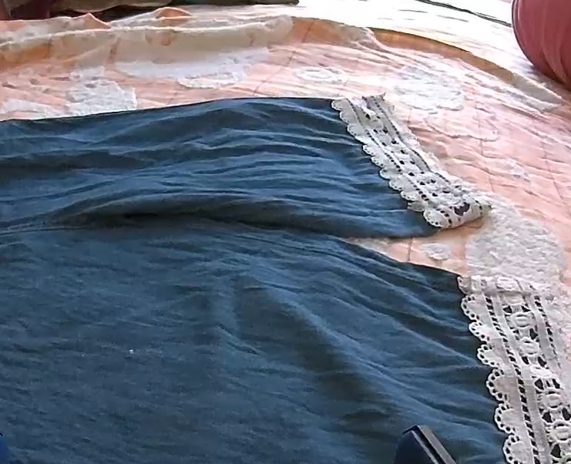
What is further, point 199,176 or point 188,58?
point 188,58

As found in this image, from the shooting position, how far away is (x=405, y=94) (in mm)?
544

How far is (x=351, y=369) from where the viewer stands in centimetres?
20.6

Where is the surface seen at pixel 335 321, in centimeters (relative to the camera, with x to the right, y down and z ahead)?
(2.5, 4.4, 23.3)

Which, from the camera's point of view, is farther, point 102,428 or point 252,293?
point 252,293

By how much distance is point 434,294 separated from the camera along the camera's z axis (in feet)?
0.873

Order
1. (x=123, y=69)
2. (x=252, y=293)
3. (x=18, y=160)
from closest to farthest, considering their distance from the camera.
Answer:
(x=252, y=293), (x=18, y=160), (x=123, y=69)

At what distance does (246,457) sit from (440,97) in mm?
503

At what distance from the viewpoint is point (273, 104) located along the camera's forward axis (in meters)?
0.442

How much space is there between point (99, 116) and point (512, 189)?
387 millimetres

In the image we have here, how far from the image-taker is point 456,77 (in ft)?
2.021

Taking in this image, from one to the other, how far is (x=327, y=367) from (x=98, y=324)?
0.368ft

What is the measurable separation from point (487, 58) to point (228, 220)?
1.989 ft

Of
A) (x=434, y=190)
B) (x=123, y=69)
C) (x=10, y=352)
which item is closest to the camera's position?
(x=10, y=352)

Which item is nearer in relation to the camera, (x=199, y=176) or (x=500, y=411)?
(x=500, y=411)

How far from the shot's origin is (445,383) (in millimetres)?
210

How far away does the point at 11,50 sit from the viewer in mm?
552

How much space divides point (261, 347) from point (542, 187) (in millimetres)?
342

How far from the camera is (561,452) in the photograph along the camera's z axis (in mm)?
179

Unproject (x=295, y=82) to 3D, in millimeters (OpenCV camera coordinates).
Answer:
(16, -173, 528)

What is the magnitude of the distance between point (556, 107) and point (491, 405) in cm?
55.8

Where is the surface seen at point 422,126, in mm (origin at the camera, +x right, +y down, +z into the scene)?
(145, -112, 475)

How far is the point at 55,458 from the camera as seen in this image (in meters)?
0.155
